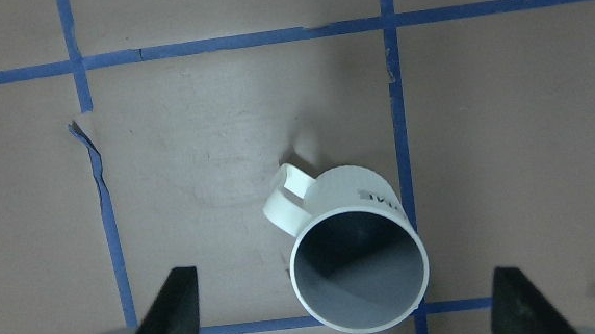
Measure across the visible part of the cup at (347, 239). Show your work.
Real span: about 11.5 cm
Edge pixels: (322, 174), (382, 329)
Span in pixels = sqrt((382 - 322)^2 + (329 - 174)^2) = 166 px
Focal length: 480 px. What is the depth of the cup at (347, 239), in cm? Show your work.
Distance = focal length * real span / span in pixels = 480 * 11.5 / 166 = 33.3 cm
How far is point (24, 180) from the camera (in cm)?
39.1
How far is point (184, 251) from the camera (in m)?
0.399
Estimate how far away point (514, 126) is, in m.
0.372
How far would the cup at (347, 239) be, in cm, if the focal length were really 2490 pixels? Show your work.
Distance = focal length * real span / span in pixels = 2490 * 11.5 / 166 = 172.5 cm
